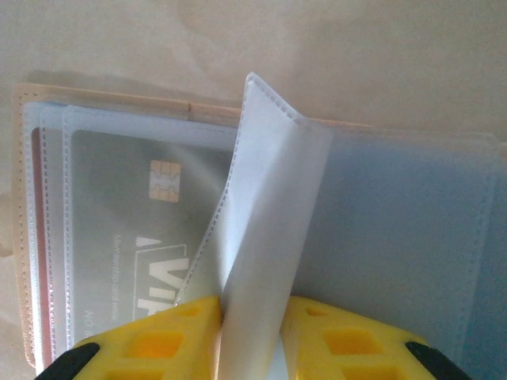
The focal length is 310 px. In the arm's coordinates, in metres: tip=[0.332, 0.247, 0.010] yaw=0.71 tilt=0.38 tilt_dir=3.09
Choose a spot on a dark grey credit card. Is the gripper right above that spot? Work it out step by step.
Dark grey credit card: pixel (146, 194)
Going straight down, the gripper lands at: (255, 311)
Gap right in the picture ≈ -0.029 m
Gap up in the picture ≈ 0.035 m
Picture right, in the arm's axes = (cos(yaw), sin(yaw)) = (cos(0.71), sin(0.71)) = (0.758, 0.652)
Picture up, in the arm's axes = (-sin(yaw), cos(yaw)) = (-0.652, 0.758)
Move = gap right × picture right + gap up × picture up = -0.029 × (0.758, 0.652) + 0.035 × (-0.652, 0.758) = (-0.045, 0.008) m
Goal = tip + move = (0.332, 0.247) + (-0.045, 0.008) = (0.287, 0.255) m
Distance to move = √((-0.045)² + 0.008²) = 0.046 m
Lined up (within 0.02 m)? 0.046 ≥ 0.02, so no
